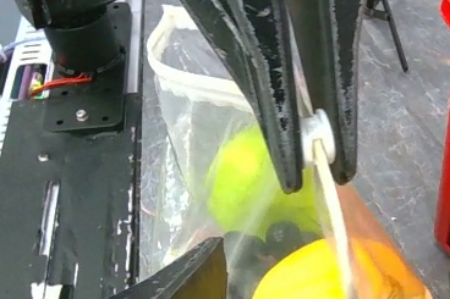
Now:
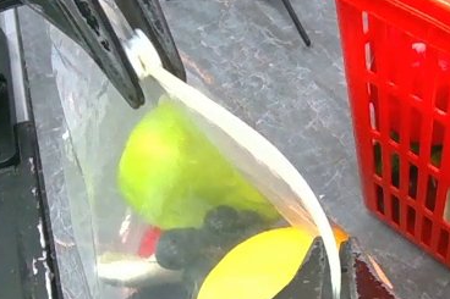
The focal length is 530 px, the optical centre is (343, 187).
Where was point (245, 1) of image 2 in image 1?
hidden
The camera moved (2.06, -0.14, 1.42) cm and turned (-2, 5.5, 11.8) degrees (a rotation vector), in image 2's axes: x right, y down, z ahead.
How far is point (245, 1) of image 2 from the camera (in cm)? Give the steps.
Match in image 1: hidden, so can't triangulate
Estimated depth ≈ 60.8 cm
